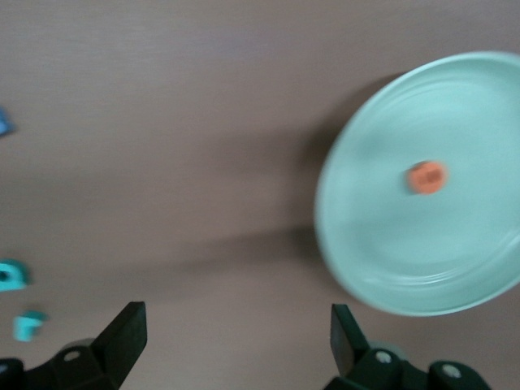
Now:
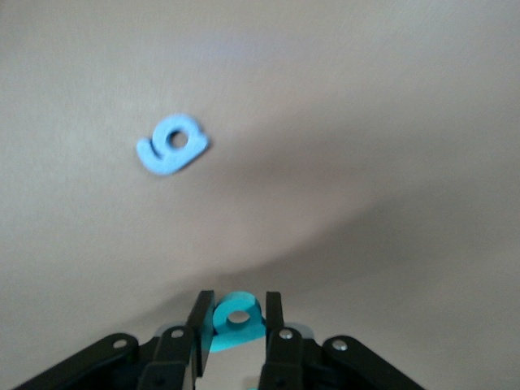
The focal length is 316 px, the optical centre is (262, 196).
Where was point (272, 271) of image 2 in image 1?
[52, 232]
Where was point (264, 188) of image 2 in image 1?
[51, 171]
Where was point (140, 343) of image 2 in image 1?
on the gripper
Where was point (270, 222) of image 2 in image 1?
[53, 196]
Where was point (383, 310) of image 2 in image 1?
[135, 280]
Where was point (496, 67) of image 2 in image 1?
[242, 130]
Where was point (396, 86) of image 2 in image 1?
[163, 123]
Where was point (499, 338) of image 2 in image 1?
[220, 319]
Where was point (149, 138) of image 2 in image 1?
out of view
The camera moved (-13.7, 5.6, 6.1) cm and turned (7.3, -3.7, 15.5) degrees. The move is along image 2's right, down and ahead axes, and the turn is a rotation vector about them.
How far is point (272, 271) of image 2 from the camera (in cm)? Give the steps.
Match in image 1: (52, 232)
Lens distortion: small
Without the rotation = (52, 232) rotated by (-7.3, 3.7, -15.5) degrees = (96, 323)
Disparity in x = 96 - 272 = -176 px
Pixels from centre = 96 - 262 = -166 px
Depth = (focal length * move right - pixels from centre * move ahead) / disparity = (316 * (-13.7) - (-166) * 6.1) / (-176) = (-4329.2 - (-1012.6)) / (-176) = -3316.6 / (-176) = 18.8 cm
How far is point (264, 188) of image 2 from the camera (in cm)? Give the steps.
Match in image 1: (51, 171)
Lens distortion: small
Without the rotation = (51, 171) rotated by (-7.3, 3.7, -15.5) degrees = (84, 264)
Disparity in x = 84 - 264 = -180 px
Pixels from centre = 84 - 262 = -178 px
Depth = (focal length * move right - pixels from centre * move ahead) / disparity = (316 * (-13.7) - (-178) * 6.1) / (-180) = (-4329.2 - (-1085.8)) / (-180) = -3243.4 / (-180) = 18.0 cm
